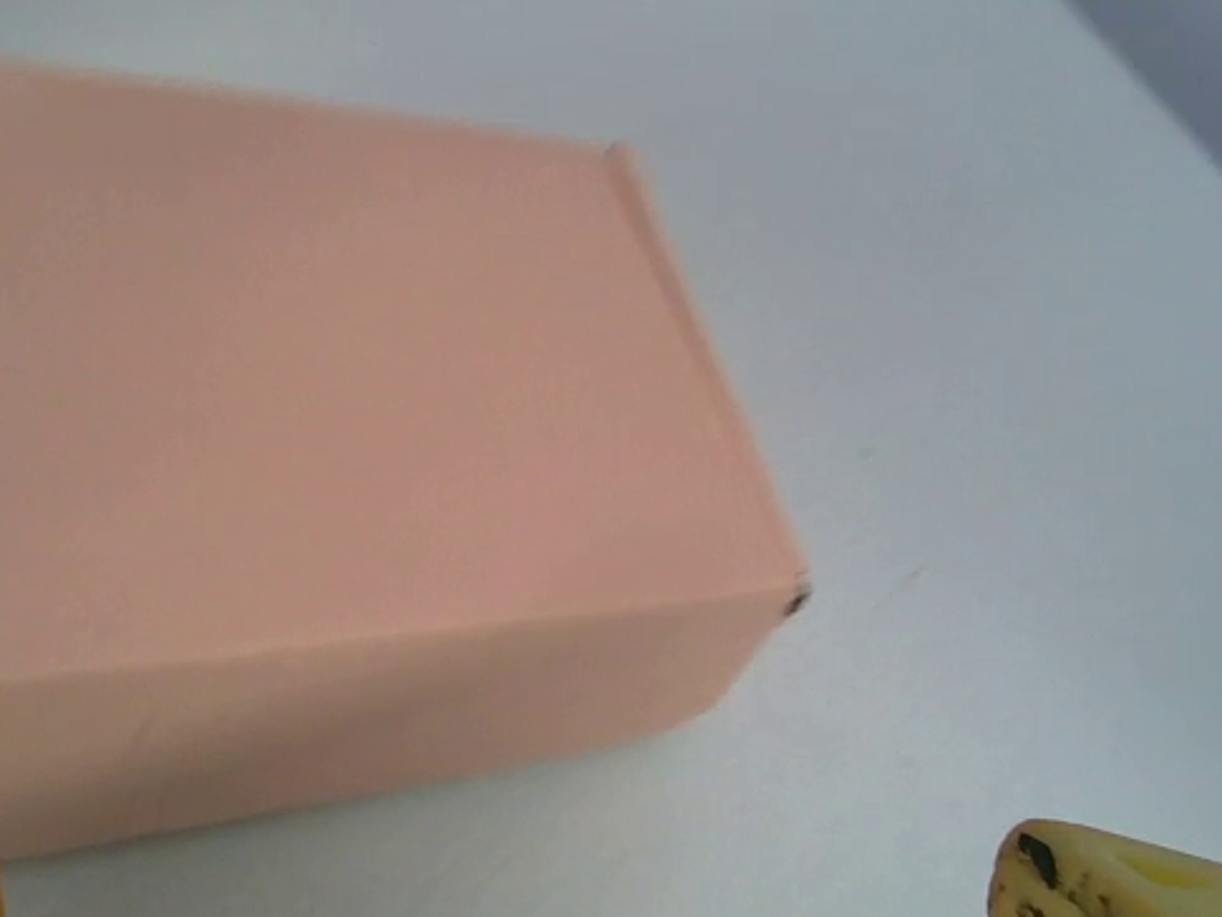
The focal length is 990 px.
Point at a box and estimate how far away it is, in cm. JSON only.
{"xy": [233, 454], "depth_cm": 12.5}
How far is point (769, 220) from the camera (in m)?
0.298
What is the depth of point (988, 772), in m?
0.227
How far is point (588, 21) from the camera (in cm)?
30.9
